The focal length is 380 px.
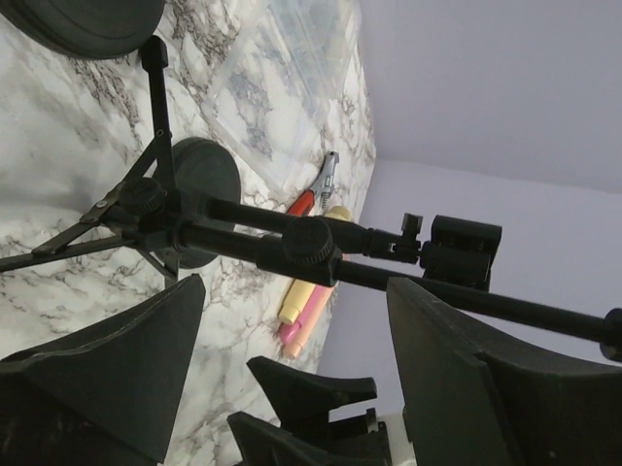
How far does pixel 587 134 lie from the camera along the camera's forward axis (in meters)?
0.74

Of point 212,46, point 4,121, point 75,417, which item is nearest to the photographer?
point 75,417

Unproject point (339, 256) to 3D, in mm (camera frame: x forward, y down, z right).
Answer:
(177, 9, 12)

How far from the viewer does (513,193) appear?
956 millimetres

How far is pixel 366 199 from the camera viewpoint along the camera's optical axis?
1041 millimetres

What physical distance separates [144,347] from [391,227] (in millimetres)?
940

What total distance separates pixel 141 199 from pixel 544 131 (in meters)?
0.82

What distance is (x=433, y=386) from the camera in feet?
0.31

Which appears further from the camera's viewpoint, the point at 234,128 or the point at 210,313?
the point at 210,313

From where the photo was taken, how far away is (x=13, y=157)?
0.599ft

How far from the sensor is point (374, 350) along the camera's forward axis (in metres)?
0.91

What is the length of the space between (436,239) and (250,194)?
9.31 inches

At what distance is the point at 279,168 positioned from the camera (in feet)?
1.53

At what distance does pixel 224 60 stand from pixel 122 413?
304mm

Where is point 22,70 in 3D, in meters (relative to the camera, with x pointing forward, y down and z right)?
(0.179, -0.079, -0.138)

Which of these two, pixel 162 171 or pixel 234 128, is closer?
pixel 162 171

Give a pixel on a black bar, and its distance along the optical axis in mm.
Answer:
(389, 254), 265 mm

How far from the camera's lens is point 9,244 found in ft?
0.62
